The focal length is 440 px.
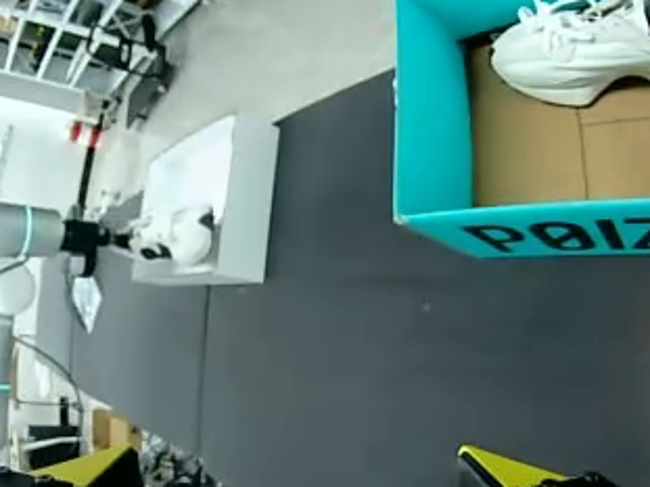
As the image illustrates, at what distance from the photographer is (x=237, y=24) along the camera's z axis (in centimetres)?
281.5

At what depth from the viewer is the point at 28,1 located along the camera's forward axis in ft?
9.712

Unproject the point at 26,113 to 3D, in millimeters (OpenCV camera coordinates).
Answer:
(-3269, -1564, 3979)

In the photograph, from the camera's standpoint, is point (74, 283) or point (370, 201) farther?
point (74, 283)

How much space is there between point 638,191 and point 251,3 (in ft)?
9.817

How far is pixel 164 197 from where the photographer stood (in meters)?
1.019

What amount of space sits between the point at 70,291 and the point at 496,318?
1661 millimetres

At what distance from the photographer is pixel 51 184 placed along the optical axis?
4.152 meters

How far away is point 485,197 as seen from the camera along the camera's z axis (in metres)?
0.485

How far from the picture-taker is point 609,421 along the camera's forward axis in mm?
341

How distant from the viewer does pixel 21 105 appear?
3928 mm

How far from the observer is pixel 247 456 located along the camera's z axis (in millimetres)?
704

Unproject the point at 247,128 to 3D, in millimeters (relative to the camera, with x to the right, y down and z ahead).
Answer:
(-134, -206, 759)

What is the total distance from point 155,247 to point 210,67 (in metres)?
2.573

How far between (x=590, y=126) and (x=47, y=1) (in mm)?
4180

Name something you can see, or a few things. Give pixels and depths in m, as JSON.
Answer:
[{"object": "teal shoebox", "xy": [630, 233], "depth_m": 0.298}, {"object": "white shoebox", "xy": [212, 191], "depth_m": 0.931}]

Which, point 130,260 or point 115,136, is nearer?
point 130,260

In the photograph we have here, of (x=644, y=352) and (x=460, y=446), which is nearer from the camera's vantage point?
(x=644, y=352)
